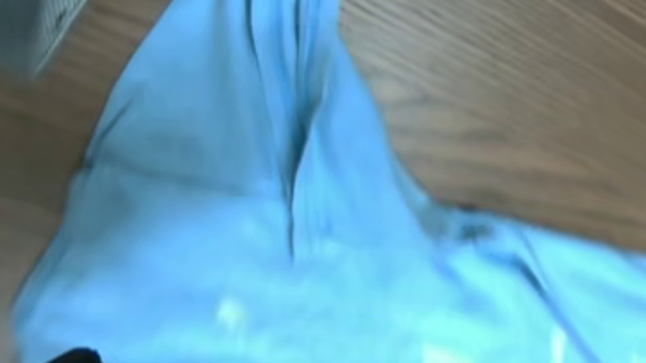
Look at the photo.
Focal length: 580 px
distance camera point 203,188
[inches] Roughly 11.2 inches.
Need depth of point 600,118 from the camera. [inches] Around 13.0 inches.
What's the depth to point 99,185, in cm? Somewhere near 27.9 centimetres.
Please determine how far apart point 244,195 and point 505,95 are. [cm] That's roughly 15.1 centimetres.
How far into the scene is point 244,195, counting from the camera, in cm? Depth: 28.7 centimetres.
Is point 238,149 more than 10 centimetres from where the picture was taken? yes
